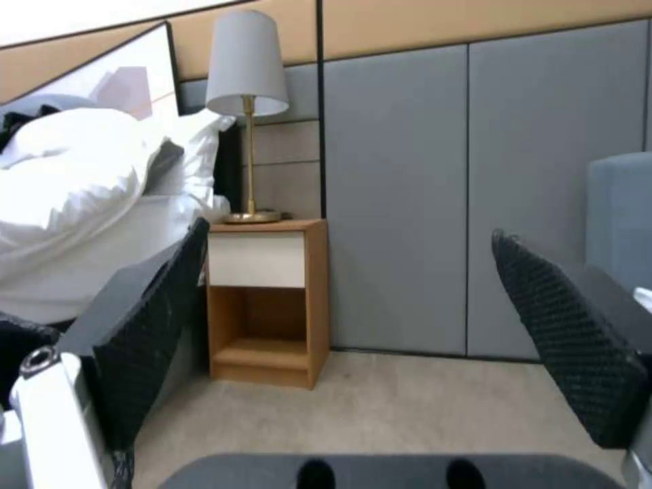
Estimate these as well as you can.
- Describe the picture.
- Between two dark gripper fingers, a lamp stands on a small wooden nightstand beside a bed with white bedding, in front of a grey and tan panelled wall.
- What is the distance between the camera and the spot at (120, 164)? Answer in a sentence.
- The spot at (120, 164) appears at a camera distance of 33.1 inches.
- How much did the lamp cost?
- Can't tell from the photo.
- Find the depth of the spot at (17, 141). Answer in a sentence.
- In camera coordinates, the spot at (17, 141) has a depth of 33.8 inches.
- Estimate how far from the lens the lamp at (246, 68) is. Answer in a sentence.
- Looking through the camera, the lamp at (246, 68) is about 44.5 inches away.
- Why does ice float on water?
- Ice floats because it is less dense than liquid water.
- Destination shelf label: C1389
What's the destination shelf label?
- C1389
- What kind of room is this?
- It looks like a bedroom or hotel room with a carpeted floor.
